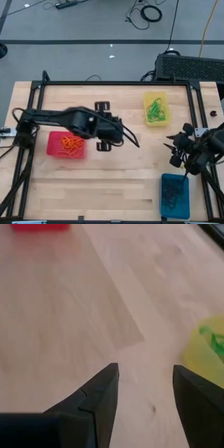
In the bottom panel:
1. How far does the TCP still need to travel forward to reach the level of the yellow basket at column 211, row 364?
The yellow basket at column 211, row 364: 11.5 cm.
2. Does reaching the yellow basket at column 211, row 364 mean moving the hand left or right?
Should be right.
